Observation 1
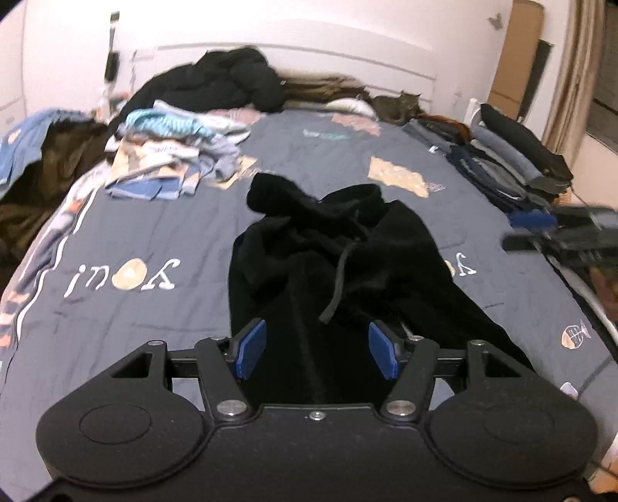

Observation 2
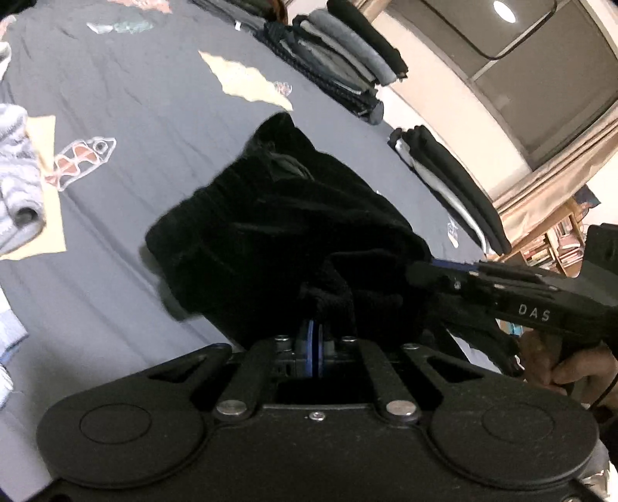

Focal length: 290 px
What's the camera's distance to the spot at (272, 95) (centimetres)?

55.9 centimeters

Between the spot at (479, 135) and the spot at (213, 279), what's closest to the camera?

the spot at (213, 279)

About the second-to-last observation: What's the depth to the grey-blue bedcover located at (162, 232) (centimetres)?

47.4 centimeters

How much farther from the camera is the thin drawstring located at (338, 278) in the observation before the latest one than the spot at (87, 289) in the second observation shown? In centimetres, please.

26.4 centimeters

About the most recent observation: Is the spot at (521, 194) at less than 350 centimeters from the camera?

yes

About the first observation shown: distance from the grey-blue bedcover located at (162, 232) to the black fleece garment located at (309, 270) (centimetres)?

27.7 centimeters

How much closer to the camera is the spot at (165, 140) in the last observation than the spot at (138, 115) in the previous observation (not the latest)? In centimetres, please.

29.2 centimeters

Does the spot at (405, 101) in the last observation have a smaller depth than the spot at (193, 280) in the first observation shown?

no

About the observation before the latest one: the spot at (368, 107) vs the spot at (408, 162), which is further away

the spot at (368, 107)

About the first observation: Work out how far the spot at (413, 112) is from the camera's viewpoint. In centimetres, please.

147.1 centimeters

